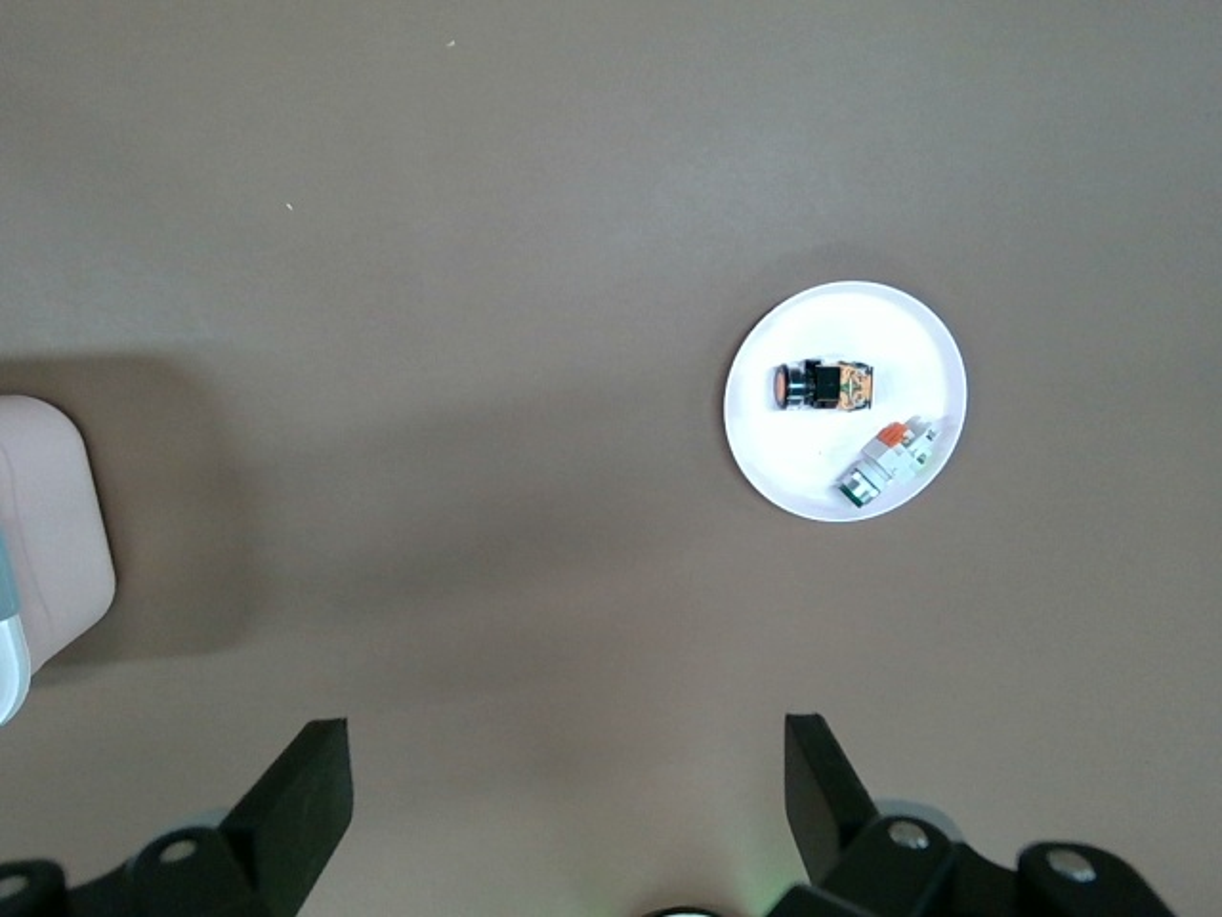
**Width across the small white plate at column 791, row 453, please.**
7.3 inches.

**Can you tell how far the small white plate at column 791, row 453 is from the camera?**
23.0 inches.

